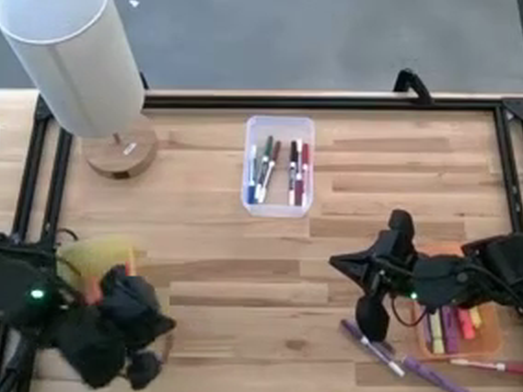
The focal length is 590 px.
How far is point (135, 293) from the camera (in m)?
0.79
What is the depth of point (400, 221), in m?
0.84
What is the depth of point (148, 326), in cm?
83.3
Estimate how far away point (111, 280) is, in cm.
85.8
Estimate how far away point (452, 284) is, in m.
0.69
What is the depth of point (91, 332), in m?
0.71
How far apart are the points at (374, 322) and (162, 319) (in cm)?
31.7
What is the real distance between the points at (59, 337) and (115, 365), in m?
0.07
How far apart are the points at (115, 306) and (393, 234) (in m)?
0.39
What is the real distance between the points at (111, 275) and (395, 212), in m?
0.42
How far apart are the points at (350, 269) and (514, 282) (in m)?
0.22
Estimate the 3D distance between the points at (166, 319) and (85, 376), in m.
0.20
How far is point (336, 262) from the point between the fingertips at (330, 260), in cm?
1.5
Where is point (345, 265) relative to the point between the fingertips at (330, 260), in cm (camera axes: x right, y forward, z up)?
1.9, -2.5, -0.5
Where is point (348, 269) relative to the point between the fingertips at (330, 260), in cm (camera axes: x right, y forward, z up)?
2.3, -3.3, -1.0
